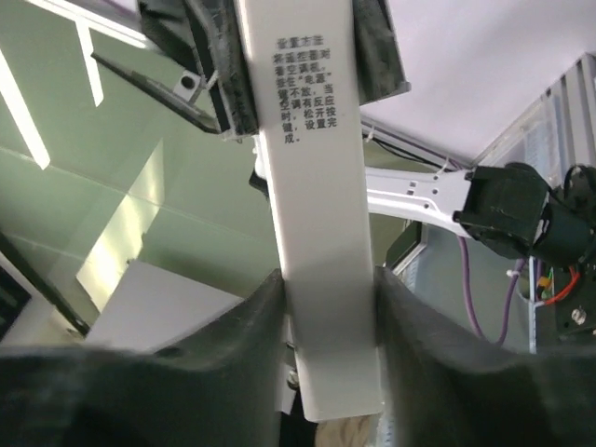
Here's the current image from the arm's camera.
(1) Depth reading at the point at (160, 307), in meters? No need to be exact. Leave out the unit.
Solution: 2.1
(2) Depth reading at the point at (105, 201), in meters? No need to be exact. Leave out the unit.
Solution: 1.8
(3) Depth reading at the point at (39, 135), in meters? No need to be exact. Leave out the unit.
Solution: 1.6
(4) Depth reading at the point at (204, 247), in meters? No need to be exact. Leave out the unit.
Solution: 1.9
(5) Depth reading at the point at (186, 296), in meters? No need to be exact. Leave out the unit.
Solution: 2.1
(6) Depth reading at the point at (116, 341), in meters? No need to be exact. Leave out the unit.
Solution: 1.9
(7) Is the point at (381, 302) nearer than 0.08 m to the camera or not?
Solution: Nope.
